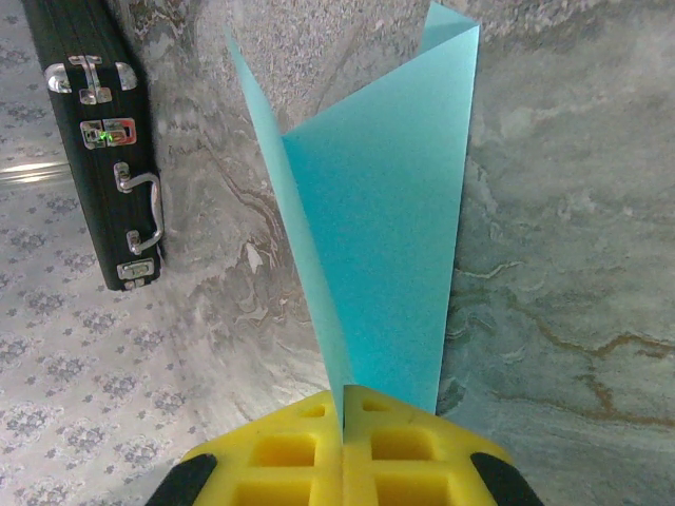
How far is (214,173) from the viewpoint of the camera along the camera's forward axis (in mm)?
263

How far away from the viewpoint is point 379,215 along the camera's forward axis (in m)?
0.124

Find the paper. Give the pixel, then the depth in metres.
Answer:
(385, 242), 0.126 metres

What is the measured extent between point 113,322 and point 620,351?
2.557 feet

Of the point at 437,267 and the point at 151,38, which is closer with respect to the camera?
the point at 437,267

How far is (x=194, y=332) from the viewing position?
0.488 meters

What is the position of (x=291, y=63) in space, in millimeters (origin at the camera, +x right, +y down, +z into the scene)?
(-18, -71, 153)

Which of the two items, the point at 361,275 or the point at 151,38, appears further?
the point at 151,38

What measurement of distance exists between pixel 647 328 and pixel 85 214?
0.468 meters

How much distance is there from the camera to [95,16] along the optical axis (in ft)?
1.200

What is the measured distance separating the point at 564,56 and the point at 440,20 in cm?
3.2

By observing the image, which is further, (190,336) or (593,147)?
(190,336)

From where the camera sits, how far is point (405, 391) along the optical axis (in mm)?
138

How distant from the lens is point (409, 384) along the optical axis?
13.7cm

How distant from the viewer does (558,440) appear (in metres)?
0.100

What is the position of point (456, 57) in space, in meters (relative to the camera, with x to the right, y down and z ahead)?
(0.027, -0.045, 0.094)

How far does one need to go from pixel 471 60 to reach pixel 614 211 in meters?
0.044

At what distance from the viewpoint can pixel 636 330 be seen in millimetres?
78
